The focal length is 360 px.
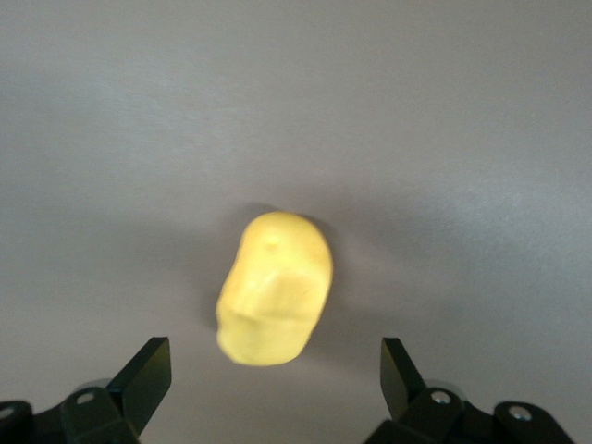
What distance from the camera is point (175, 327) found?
0.233 m

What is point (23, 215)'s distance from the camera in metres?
0.225

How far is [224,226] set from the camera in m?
0.223

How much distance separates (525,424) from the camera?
0.300 feet

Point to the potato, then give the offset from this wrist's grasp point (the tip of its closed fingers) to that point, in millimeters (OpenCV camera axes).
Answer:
[275,288], offset (-1, -32, 12)

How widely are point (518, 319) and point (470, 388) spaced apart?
0.055 m

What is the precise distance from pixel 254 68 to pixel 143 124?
7.5cm

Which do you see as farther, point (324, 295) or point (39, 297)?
point (39, 297)

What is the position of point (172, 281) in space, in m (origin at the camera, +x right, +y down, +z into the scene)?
(-0.081, 0.036, 0.229)

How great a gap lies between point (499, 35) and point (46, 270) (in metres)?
0.312

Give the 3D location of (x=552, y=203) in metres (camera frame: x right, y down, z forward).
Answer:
(0.154, -0.013, 0.215)

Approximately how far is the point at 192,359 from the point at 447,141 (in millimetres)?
211

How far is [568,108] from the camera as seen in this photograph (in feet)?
0.679

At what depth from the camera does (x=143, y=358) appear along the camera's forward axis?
0.131 meters

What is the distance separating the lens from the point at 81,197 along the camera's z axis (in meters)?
0.223

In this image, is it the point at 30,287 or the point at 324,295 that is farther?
the point at 30,287

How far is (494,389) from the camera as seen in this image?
0.764ft

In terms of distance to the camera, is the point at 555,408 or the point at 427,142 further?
the point at 555,408
